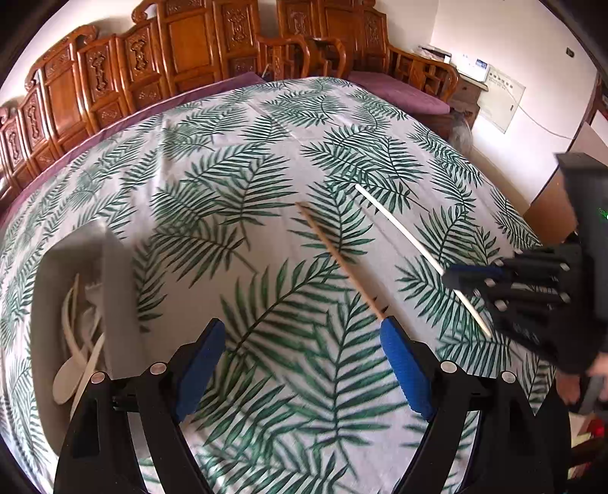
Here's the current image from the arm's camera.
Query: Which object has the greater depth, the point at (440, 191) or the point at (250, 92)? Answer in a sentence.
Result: For the point at (440, 191) versus the point at (250, 92), the deeper object is the point at (250, 92).
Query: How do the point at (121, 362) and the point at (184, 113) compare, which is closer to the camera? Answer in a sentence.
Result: Between the point at (121, 362) and the point at (184, 113), the one more in the foreground is the point at (121, 362).
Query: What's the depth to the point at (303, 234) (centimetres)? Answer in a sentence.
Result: The distance from the camera to the point at (303, 234) is 21.7 centimetres.
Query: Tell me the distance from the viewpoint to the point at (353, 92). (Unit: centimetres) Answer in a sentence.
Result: The distance from the camera to the point at (353, 92) comes out to 45.9 centimetres.
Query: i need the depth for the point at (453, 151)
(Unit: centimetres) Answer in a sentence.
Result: The estimated depth of the point at (453, 151) from the camera is 34.1 centimetres.
